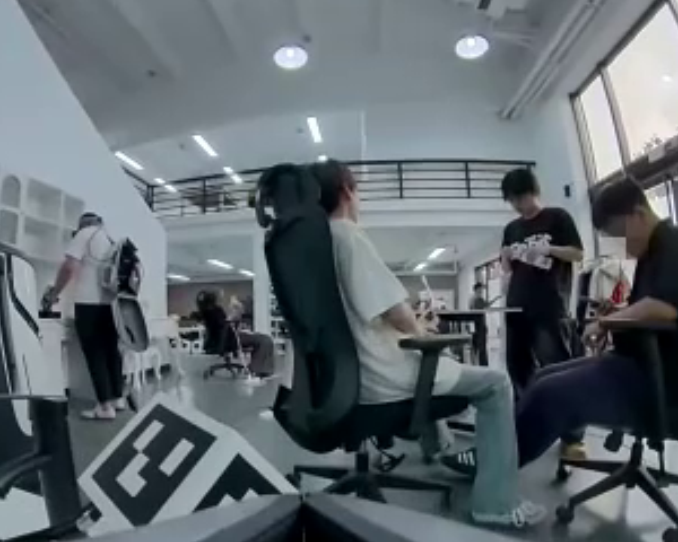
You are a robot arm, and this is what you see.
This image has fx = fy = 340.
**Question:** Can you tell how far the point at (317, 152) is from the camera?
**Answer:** 7.71m

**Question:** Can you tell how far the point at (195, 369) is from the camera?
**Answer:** 4.34m

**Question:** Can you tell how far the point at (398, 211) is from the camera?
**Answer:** 6.29m

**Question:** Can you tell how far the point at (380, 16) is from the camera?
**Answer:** 5.37m

